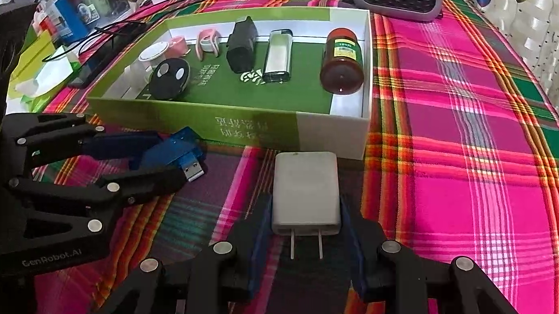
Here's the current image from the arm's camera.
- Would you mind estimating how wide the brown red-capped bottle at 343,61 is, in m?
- Roughly 0.027 meters
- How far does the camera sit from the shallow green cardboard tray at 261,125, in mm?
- Roughly 137 millimeters
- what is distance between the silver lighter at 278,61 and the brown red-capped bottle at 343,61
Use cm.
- Roughly 6.3 centimeters
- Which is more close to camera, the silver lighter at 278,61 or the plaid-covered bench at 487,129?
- The plaid-covered bench
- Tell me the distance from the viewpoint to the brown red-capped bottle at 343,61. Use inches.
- Roughly 6.2 inches
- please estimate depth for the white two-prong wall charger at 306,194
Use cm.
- Roughly 11.3 centimeters
